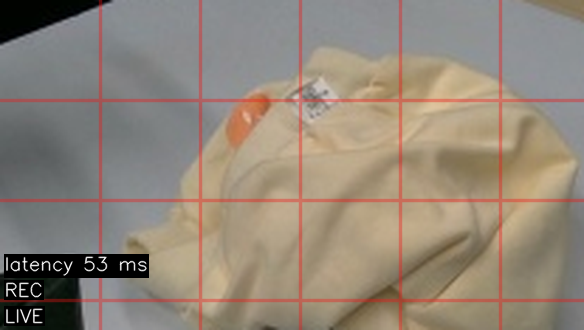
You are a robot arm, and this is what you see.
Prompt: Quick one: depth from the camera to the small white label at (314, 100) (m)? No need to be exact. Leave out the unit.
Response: 0.26

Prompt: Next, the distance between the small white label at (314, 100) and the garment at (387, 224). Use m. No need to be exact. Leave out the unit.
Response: 0.07

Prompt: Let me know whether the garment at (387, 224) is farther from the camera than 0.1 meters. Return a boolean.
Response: True

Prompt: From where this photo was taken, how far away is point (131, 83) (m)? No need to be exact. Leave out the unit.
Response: 0.46

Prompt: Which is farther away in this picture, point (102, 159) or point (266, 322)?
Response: point (102, 159)

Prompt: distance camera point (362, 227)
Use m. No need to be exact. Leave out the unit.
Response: 0.21

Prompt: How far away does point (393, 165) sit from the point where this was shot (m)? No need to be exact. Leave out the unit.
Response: 0.21

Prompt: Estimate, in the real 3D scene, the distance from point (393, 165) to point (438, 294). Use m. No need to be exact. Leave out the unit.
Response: 0.05

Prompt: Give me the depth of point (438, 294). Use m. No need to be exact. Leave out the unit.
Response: 0.20

